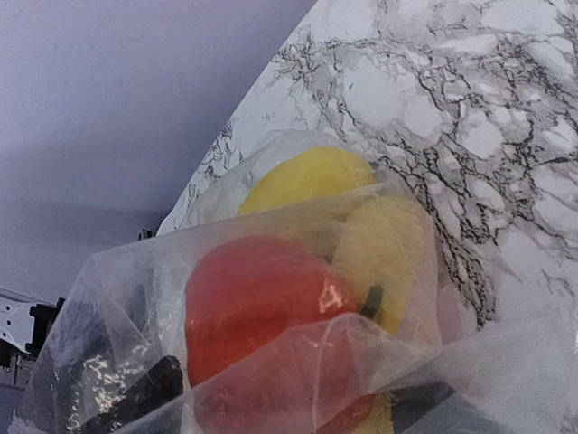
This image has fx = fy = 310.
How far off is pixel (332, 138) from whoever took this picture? Pixel (332, 138) sits about 8.8 in away.
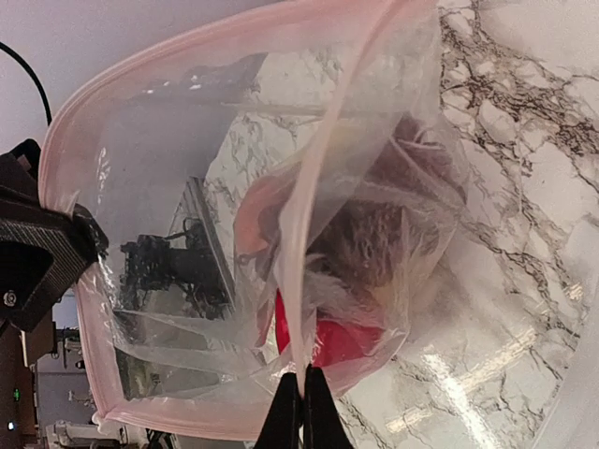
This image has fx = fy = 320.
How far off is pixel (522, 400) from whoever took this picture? Pixel (522, 400) sits about 6.2 in away.
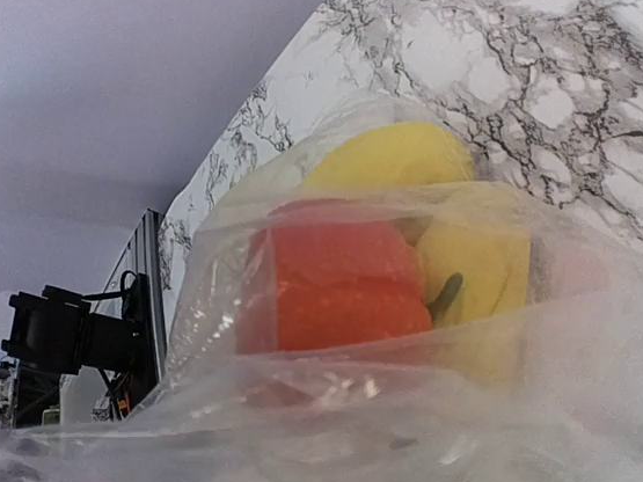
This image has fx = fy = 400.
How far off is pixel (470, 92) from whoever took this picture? Pixel (470, 92) sits about 7.9 in away.
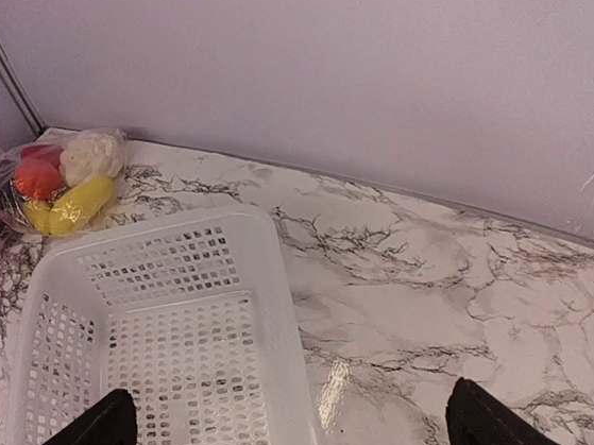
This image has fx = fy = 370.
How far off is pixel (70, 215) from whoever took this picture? Pixel (70, 215) sits about 17.7 in away.
